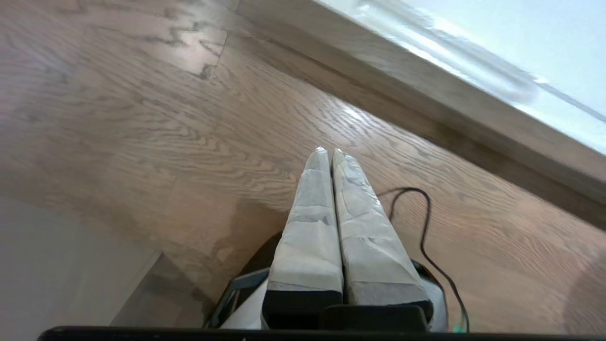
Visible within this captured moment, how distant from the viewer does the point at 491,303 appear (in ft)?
3.032

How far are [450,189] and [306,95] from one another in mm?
445

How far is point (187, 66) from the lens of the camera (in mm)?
742

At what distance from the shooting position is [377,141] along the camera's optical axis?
76.8 cm

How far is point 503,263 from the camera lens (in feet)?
2.884

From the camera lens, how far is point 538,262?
0.877 m

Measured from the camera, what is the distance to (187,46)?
0.729 m

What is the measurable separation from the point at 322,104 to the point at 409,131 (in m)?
0.224

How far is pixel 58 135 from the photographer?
0.803m

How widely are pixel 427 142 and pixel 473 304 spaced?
538mm

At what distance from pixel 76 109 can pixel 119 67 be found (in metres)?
0.164

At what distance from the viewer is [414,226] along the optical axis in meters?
0.832

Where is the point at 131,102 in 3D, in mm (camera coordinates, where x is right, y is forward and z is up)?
(-427, 771, 183)

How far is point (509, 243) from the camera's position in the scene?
0.858m

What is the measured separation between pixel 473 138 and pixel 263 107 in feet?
1.724

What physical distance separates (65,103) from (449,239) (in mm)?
1076

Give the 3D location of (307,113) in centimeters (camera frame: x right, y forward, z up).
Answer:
(1.3, 75.5, 15.0)

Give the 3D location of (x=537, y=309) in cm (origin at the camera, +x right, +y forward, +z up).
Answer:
(71.0, 92.2, -40.6)
